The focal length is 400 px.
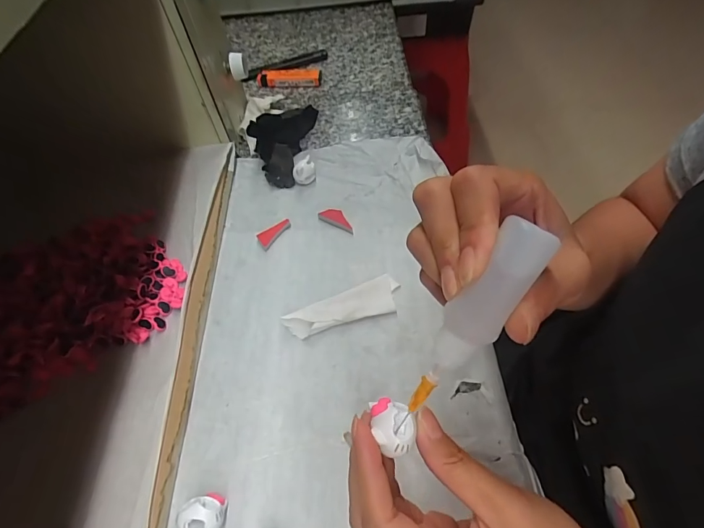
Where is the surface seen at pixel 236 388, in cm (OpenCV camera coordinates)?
(-8.2, 8.8, 28.6)

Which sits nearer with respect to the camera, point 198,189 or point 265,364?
point 265,364

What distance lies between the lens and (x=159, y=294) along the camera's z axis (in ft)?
1.021

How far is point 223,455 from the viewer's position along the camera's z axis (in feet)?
0.862

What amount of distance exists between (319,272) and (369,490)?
0.645 feet

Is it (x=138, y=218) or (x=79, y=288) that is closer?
(x=79, y=288)

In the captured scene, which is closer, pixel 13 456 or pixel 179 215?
pixel 13 456

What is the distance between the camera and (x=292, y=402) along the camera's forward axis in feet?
0.910

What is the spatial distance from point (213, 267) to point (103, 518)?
0.587ft

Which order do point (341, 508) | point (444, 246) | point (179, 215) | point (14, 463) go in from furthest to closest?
point (179, 215), point (14, 463), point (341, 508), point (444, 246)

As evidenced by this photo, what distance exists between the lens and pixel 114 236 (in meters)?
0.342

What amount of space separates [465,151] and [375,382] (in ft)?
5.586

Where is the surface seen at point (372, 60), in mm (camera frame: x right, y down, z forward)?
(27, -273, 543)

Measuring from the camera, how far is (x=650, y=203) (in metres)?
0.307

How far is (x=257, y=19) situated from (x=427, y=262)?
616mm

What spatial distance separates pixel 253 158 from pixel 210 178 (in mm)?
69

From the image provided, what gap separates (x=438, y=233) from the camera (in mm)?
161

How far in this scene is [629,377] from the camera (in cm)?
22.5

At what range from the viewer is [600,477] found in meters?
0.242

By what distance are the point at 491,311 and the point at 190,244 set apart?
26.9cm

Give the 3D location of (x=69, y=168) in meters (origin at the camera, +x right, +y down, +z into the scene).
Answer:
(-0.411, -0.139, 0.588)

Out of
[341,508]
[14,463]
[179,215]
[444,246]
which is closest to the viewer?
[444,246]

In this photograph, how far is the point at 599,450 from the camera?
0.244 m
